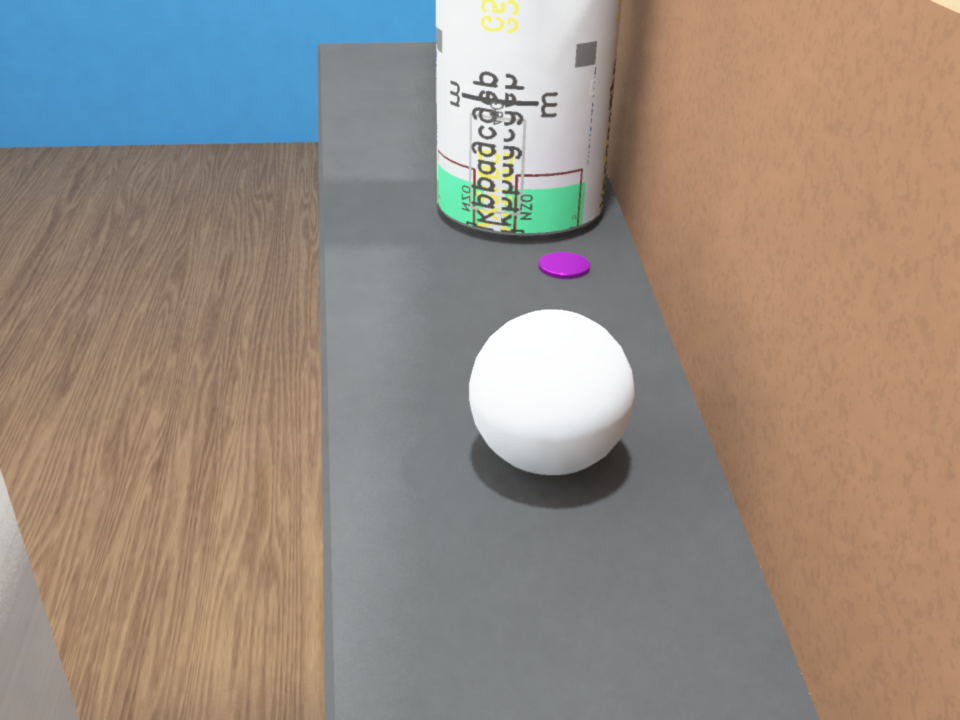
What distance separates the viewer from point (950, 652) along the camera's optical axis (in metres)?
0.126

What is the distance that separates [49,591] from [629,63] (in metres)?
1.365

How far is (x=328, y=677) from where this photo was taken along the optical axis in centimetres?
17.8

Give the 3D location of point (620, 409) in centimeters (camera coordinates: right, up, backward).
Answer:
(3.2, -1.1, -21.3)

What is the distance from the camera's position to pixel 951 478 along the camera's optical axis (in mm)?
126

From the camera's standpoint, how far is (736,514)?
219 mm

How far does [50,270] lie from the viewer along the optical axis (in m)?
2.363

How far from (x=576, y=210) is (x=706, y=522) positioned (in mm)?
161

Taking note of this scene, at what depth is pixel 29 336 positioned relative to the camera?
2080 millimetres

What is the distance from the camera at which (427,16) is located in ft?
10.113

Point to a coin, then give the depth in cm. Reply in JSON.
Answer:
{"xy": [564, 265], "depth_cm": 32.8}

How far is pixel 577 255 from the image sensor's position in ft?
1.102

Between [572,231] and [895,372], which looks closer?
[895,372]

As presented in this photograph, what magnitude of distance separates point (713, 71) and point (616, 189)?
14.7 cm

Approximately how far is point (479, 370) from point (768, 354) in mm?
65

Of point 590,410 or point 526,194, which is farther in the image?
point 526,194

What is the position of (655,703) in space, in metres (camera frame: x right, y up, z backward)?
(0.033, -0.064, -0.173)

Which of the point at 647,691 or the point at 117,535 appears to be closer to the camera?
the point at 647,691
